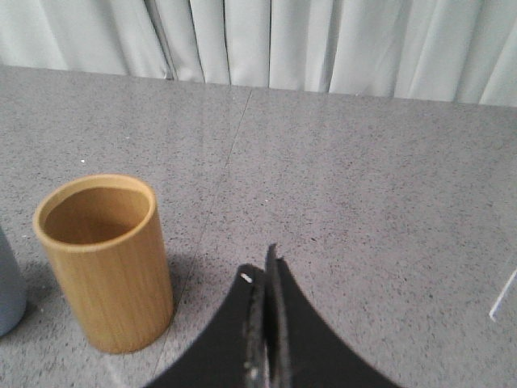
[request] In a mirror-image copy of this picture, where would the bamboo cup at pixel (98,229) be relative to the blue cup at pixel (13,298): right or left?
[reply] left
[request] Split the photo with one vertical cut so the blue cup at pixel (13,298) and the bamboo cup at pixel (98,229) land in different parts: is the bamboo cup at pixel (98,229) in the left or right part?
[reply] right
